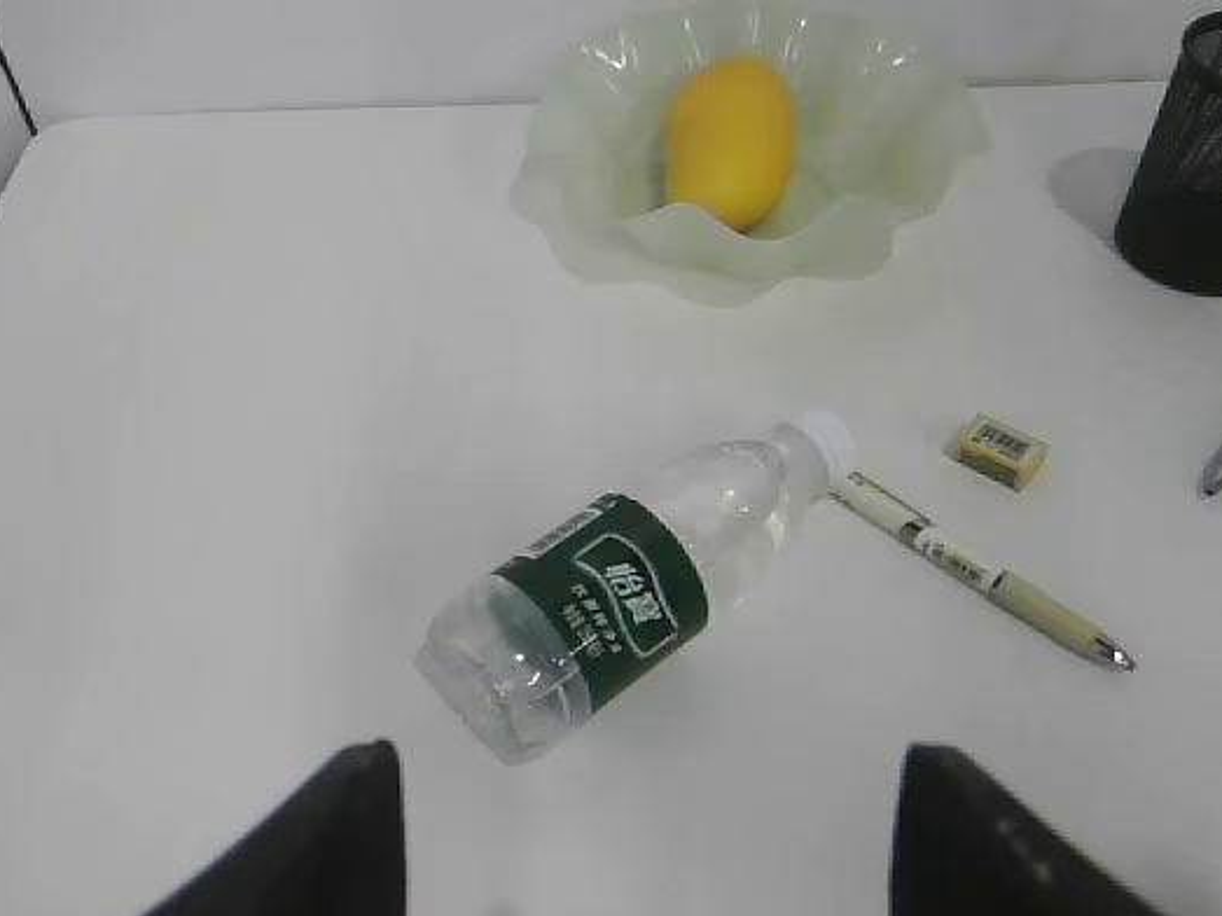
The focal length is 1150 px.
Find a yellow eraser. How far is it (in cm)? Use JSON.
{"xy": [998, 449], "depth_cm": 46.7}
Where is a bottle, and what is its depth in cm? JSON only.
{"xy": [625, 583], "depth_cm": 37.1}
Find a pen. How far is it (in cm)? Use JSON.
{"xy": [1012, 594], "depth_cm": 42.7}
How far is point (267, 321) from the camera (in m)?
0.540
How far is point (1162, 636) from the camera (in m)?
0.421
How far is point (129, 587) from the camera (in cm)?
43.8
